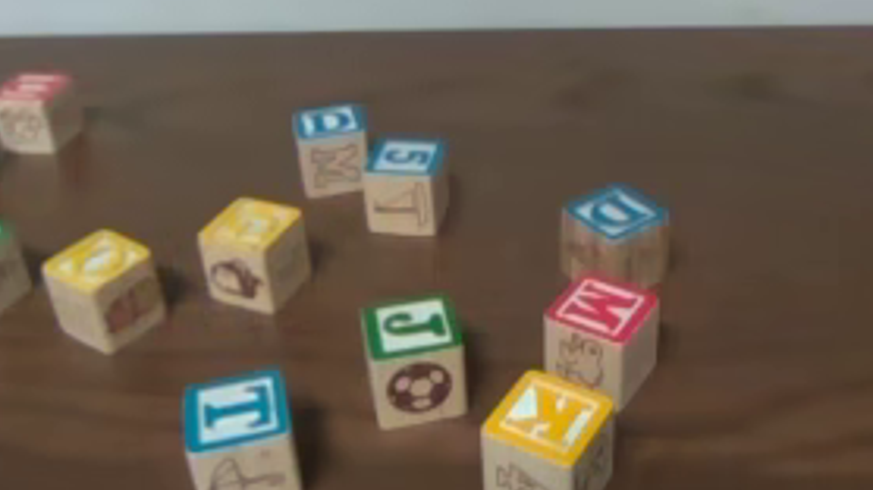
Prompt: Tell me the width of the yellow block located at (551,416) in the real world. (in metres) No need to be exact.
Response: Roughly 0.03 metres

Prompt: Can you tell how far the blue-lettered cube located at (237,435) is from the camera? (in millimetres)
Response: Roughly 297 millimetres

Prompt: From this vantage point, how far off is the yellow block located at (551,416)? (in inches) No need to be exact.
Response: Roughly 12 inches

